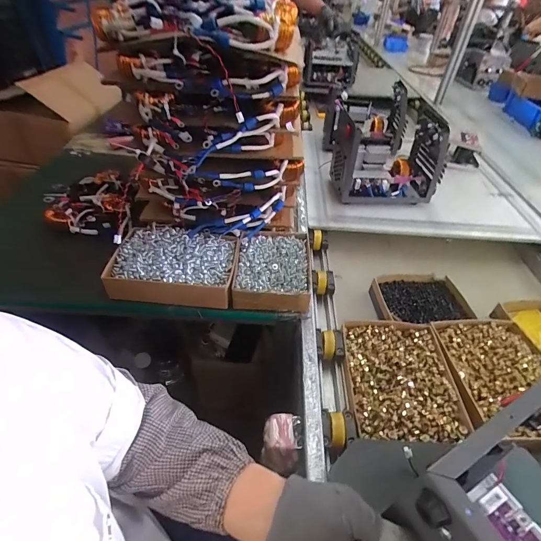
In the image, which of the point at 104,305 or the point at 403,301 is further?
the point at 403,301

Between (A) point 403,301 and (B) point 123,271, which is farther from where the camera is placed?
(A) point 403,301

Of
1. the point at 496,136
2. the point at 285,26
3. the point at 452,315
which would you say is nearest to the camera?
the point at 285,26

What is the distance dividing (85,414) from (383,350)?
44.2 cm

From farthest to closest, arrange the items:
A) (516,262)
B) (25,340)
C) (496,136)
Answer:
(496,136), (516,262), (25,340)

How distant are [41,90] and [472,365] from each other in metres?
1.46

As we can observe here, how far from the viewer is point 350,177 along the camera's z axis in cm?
82.1

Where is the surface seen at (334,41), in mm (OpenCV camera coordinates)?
(345, -1242, 1811)

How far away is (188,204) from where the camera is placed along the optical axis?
640mm

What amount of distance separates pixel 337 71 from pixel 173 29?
1.50m

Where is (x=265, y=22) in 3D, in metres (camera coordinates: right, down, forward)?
(-0.008, -0.349, 0.469)

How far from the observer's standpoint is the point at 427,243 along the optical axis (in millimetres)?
847

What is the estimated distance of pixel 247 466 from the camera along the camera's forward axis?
0.34 meters

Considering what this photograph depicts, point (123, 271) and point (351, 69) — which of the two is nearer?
point (123, 271)

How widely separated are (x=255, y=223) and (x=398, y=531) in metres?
0.50

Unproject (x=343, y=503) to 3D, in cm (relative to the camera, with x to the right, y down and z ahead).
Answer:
(6.6, 21.0, 30.1)

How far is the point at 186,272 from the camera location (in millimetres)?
562

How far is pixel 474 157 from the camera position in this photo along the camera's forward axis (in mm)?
1050

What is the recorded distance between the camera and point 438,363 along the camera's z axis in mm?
543

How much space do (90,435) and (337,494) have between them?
0.23 m

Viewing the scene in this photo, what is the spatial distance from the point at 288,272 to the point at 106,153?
2.368 ft

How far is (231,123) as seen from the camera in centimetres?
55.3

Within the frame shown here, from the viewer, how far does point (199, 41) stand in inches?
18.98
